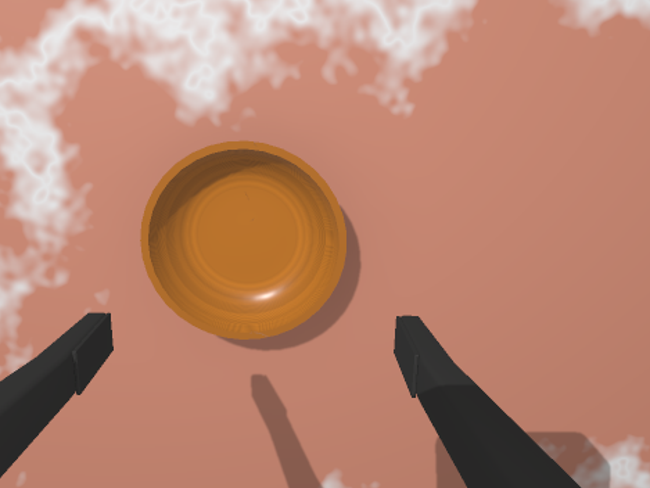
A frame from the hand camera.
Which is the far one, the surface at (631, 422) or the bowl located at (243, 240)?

The surface at (631, 422).

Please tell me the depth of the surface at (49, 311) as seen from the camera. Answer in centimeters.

20.9 cm.

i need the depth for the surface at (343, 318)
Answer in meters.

0.219 m.

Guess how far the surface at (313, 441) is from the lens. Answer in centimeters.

23.5 cm.

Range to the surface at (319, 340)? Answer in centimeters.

22.1 cm.

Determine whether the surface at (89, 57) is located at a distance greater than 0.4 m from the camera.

Nope.

